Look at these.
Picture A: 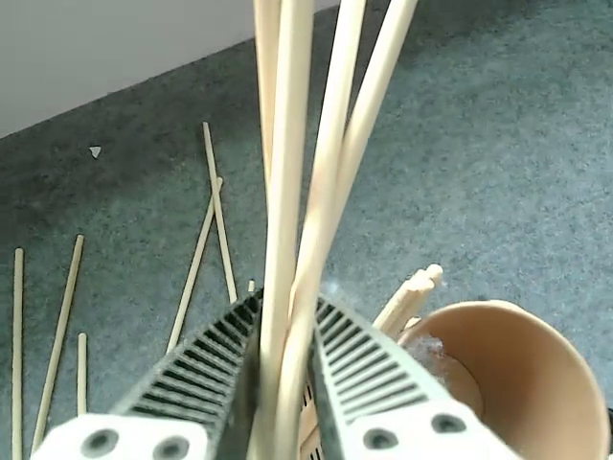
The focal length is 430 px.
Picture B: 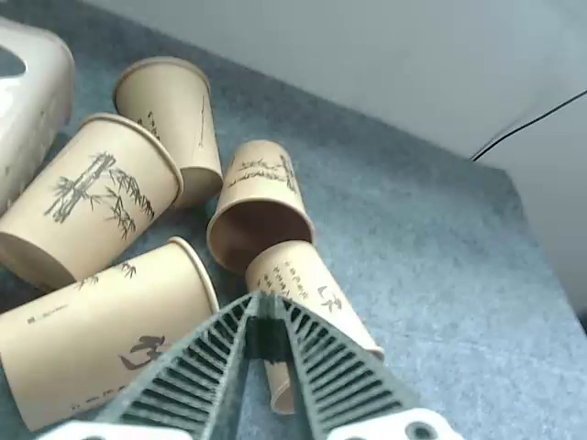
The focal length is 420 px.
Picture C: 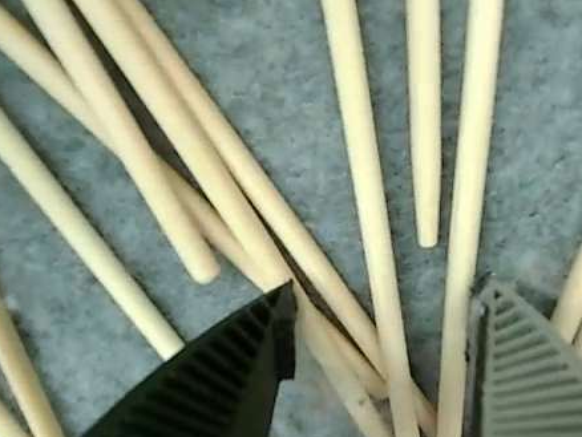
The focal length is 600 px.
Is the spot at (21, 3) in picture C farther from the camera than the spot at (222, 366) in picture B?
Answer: Yes
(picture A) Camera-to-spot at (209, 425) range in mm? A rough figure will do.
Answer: Around 81 mm
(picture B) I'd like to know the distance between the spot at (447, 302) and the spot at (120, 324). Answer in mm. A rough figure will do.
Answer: Around 316 mm
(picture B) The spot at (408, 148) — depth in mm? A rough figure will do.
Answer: Around 580 mm
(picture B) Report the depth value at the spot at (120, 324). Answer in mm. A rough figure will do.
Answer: Around 216 mm
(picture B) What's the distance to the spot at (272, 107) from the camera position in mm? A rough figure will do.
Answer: Around 489 mm
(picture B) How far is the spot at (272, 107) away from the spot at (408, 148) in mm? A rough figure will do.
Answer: Around 209 mm
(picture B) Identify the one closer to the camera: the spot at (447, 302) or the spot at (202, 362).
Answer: The spot at (202, 362)
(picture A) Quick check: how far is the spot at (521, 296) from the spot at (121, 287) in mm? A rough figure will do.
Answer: Around 329 mm
